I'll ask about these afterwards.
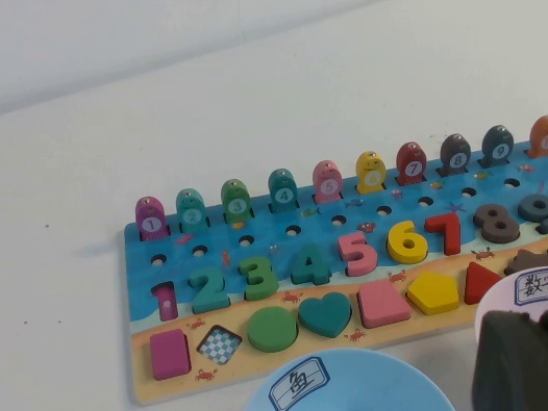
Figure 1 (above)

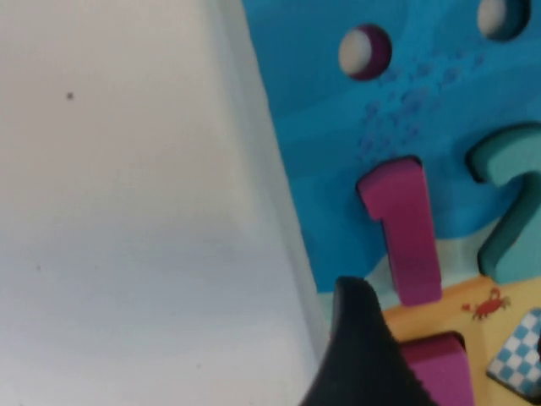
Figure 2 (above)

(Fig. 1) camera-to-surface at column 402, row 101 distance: 67 centimetres
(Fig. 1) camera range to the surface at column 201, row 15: 78 centimetres
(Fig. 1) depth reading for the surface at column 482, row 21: 81 centimetres
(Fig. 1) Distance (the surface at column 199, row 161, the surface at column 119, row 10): 23 centimetres
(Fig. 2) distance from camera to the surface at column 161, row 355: 15 centimetres
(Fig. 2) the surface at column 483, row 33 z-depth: 12 centimetres
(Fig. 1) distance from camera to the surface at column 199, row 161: 61 centimetres
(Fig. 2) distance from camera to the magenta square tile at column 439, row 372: 14 centimetres
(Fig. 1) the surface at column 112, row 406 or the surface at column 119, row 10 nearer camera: the surface at column 112, row 406
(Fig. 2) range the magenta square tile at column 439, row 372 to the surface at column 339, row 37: 9 centimetres
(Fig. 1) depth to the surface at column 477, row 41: 76 centimetres
